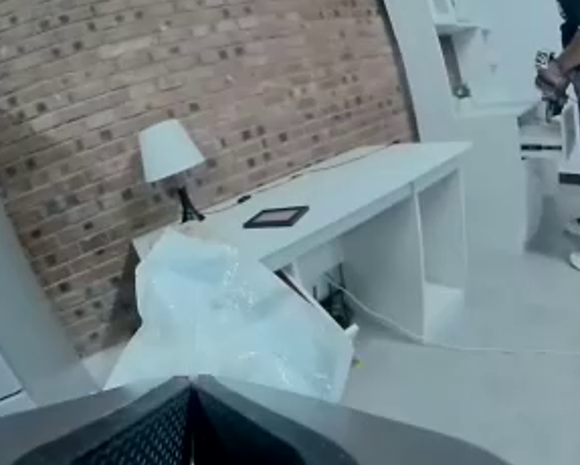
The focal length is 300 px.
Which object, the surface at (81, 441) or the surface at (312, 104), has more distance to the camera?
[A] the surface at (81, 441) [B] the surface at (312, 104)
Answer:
B
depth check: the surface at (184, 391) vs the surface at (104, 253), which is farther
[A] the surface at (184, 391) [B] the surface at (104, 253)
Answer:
B
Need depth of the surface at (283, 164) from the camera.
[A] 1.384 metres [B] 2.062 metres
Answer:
A
